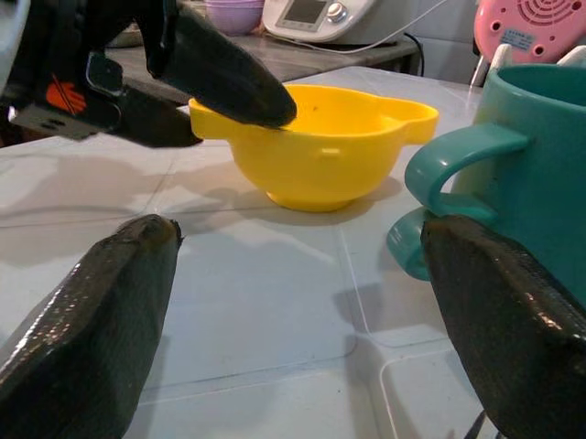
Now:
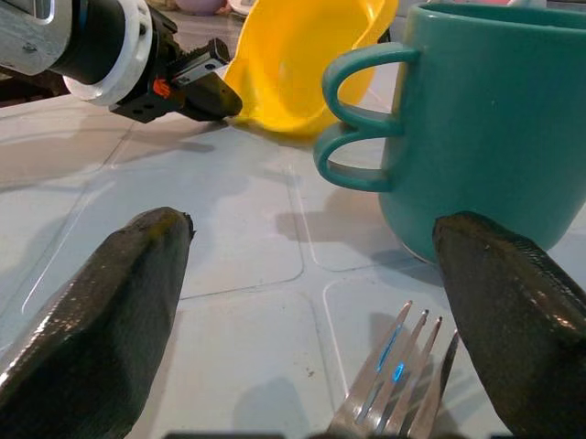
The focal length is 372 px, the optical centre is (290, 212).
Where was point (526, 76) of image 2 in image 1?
out of view
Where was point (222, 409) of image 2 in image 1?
out of view
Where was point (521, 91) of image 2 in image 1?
out of view
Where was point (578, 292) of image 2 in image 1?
on the gripper
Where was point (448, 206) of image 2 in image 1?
hidden
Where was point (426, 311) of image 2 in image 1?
hidden
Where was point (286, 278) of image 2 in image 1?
[339, 352]
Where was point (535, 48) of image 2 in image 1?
out of view
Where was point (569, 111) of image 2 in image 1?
out of view
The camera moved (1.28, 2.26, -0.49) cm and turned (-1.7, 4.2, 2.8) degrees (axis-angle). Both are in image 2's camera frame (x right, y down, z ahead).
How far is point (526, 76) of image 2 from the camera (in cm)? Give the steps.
Same point in image 1: out of view, so can't triangulate
Depth ~ 10.5 cm
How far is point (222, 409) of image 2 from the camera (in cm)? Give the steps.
Same point in image 1: out of view, so can't triangulate
Depth ~ 10.5 cm
